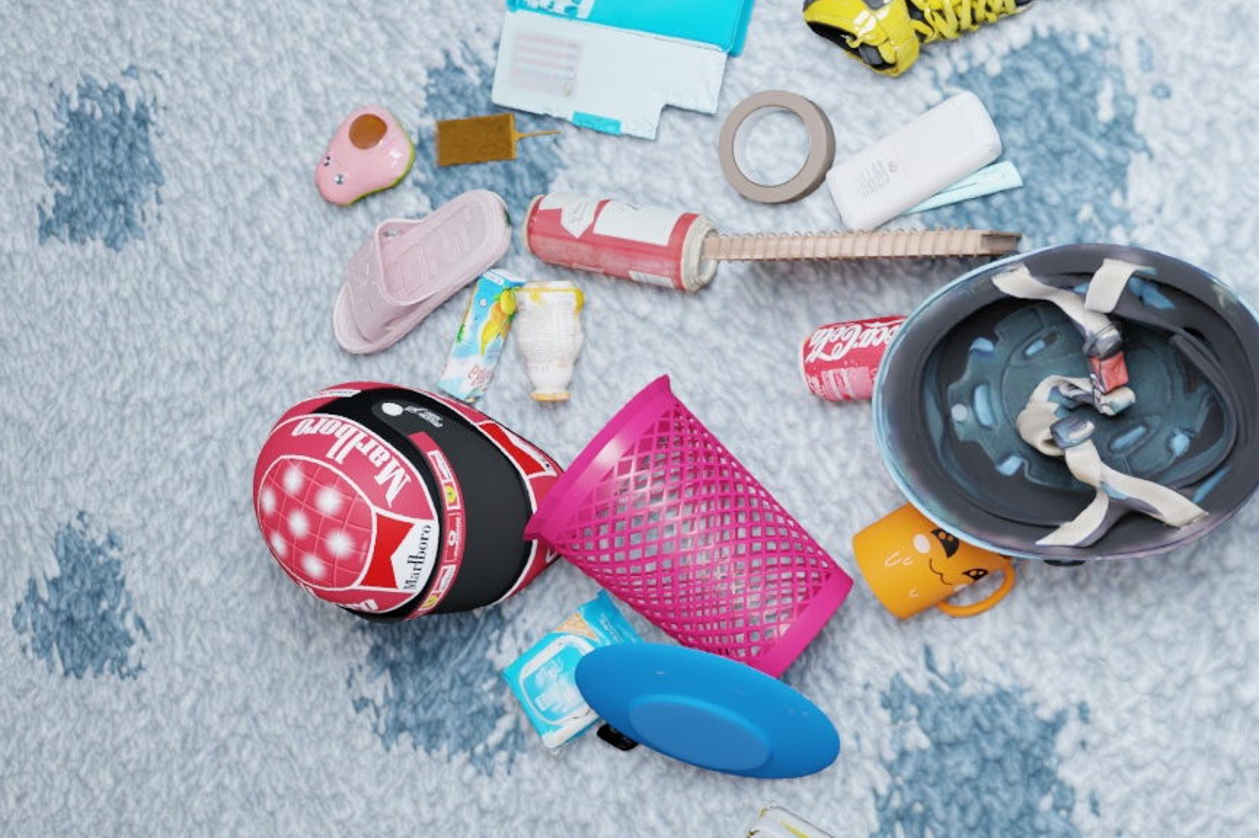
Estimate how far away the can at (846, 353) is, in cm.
107.5
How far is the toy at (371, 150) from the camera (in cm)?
130.5
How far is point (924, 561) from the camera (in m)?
1.018
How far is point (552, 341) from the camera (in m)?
1.180
